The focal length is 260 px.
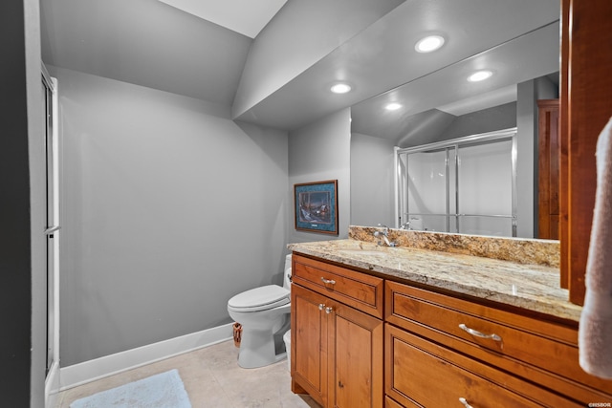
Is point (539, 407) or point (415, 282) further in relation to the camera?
point (415, 282)

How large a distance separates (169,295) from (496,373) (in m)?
2.27

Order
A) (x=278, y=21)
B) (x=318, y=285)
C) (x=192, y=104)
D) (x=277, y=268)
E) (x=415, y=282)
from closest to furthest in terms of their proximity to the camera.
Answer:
(x=415, y=282) < (x=318, y=285) < (x=278, y=21) < (x=192, y=104) < (x=277, y=268)

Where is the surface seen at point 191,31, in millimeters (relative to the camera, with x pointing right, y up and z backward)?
(-858, 1299, -1917)

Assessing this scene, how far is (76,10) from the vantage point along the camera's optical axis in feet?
5.36

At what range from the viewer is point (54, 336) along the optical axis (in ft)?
5.63

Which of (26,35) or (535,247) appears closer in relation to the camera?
(26,35)

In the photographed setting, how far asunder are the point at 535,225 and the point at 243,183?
2.22 m

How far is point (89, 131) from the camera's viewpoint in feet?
6.19

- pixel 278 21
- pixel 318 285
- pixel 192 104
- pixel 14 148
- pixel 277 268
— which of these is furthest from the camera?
pixel 277 268

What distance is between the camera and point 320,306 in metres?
1.40

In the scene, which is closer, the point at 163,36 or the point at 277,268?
the point at 163,36

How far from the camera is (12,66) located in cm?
58

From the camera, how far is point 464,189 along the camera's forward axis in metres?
1.46

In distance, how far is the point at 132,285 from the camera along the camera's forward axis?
2039mm

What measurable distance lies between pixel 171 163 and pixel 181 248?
2.45 feet

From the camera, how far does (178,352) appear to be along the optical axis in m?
2.19

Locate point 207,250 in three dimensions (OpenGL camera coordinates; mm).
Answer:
(-918, -435, -2369)

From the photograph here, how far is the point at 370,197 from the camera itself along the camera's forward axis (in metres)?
2.02

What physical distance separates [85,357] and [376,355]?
2101mm

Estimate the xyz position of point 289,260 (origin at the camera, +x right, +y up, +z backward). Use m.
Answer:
(-0.15, -0.52, -2.34)

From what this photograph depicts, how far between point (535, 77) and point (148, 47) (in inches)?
95.9

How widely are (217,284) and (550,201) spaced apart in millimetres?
2430
